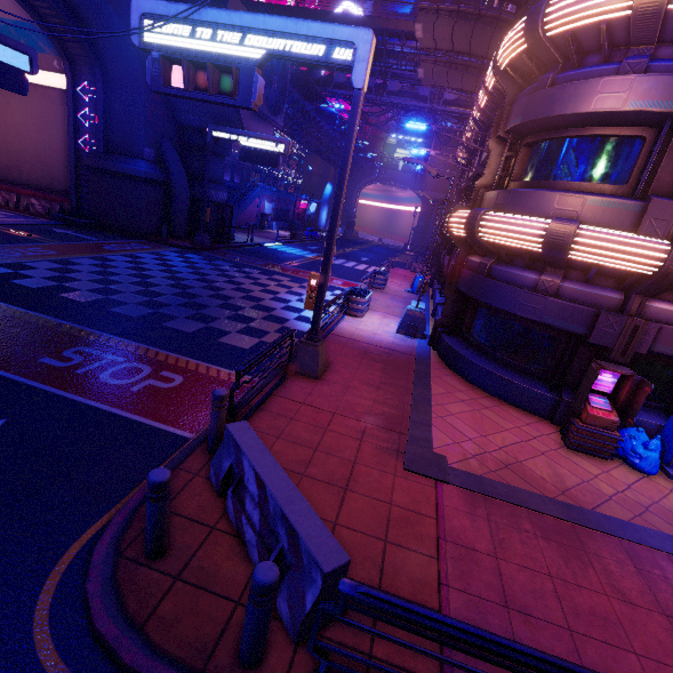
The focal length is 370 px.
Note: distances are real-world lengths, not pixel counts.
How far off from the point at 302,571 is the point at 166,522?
1560 millimetres

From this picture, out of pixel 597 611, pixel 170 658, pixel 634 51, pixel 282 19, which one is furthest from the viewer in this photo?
pixel 634 51

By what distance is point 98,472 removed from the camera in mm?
5214

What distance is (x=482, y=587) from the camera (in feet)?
14.5

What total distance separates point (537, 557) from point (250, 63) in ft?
33.5

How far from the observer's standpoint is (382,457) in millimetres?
6500

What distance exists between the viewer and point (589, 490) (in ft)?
22.2

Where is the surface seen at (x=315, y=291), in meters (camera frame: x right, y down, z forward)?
(-0.48, -1.04, 8.62)

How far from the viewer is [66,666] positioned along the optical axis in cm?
316

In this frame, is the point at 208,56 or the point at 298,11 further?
the point at 298,11

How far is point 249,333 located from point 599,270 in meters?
9.52

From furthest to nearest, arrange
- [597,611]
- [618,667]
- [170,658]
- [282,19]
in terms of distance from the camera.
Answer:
[282,19]
[597,611]
[618,667]
[170,658]

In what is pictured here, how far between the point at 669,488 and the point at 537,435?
251 cm

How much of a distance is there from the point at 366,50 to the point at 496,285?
6.30 m

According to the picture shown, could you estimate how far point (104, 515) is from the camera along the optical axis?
15.1ft

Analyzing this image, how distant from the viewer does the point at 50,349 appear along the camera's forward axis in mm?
8212

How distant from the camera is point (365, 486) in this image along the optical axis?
18.8ft

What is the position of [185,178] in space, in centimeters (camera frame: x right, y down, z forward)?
(-1004, -1049, 2458)

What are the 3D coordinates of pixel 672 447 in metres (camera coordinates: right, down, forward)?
(7.42, 2.45, 7.96)

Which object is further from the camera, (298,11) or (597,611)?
(298,11)

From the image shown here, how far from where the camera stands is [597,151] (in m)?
8.58

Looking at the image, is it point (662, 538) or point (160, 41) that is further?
point (160, 41)

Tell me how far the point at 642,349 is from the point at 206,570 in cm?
985
